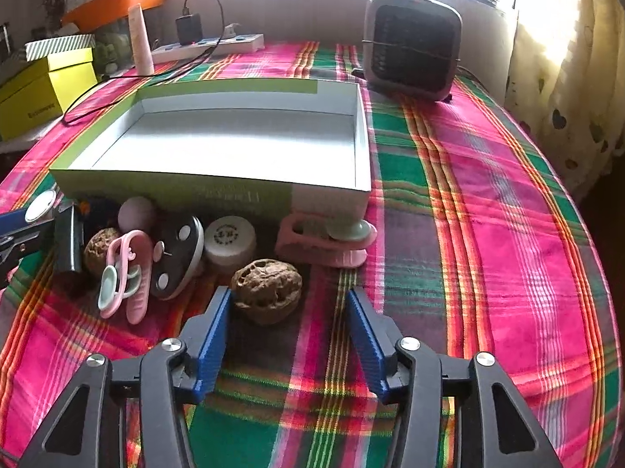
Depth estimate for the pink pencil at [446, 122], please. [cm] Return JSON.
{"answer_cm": null}
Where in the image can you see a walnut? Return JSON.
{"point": [266, 290]}
